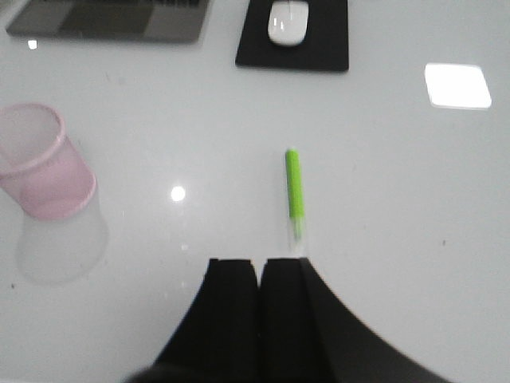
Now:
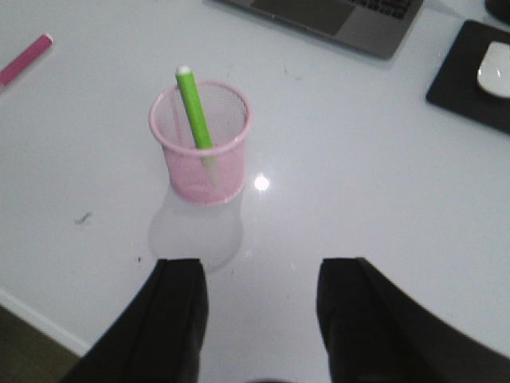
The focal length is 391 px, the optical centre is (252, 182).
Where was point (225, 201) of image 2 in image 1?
[82, 205]
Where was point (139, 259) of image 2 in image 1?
[12, 286]
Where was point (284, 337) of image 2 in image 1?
[166, 295]
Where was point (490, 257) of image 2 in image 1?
[313, 168]
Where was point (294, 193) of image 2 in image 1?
[145, 177]
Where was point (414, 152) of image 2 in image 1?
[237, 109]
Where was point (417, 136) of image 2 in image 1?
[236, 96]
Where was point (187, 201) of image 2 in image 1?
[45, 220]
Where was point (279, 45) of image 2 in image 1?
[96, 57]
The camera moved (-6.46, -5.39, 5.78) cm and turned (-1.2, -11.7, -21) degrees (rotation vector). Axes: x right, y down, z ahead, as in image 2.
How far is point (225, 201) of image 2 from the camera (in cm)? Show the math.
Match in image 1: (82, 205)
Lens distortion: small
Corrected for the turn = (82, 205) rotated by (1.2, 11.7, 21) degrees = (173, 151)
Parallax in x = 173 - 225 = -52 px
Pixels from centre = 173 - 252 = -79 px
Depth = (focal length × move right - pixels from centre × move ahead) / parallax = (391 × (-6.46) - (-79) × 5.78) / (-52) = (-2525.86 - (-456.62)) / (-52) = -2069.24 / (-52) = 39.8 cm
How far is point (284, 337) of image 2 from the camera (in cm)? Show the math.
Match in image 1: (166, 295)
Lens distortion: small
Corrected for the turn = (166, 295) rotated by (1.2, 11.7, 21) degrees = (214, 260)
Parallax in y = 260 - 337 = -77 px
Pixels from centre = 260 - 182 = 78 px
Depth = (focal length × move down - pixels from centre × move ahead) / parallax = (391 × (-5.39) - 78 × 5.78) / (-77) = (-2107.49 - 450.84) / (-77) = -2558.33 / (-77) = 33.2 cm
